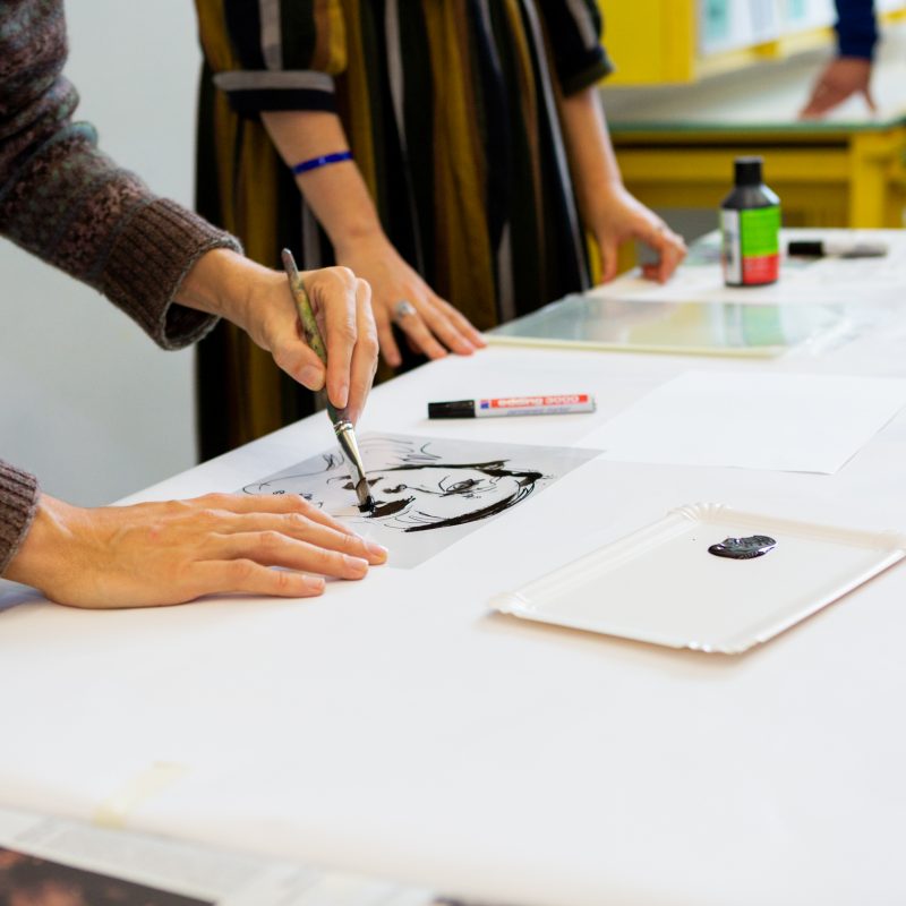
I'd like to know how much farther the blue wristband @ <322, 161> is than the black marker pen @ <514, 406> from where the camera is. Roughly is fine. approx. 1 foot
The ink bottle closer than the point at <244, 610>? (Y/N) N
Estimate the distance from the camera to the paintbrush @ <335, 413>. Roughly is fine. approx. 5 feet
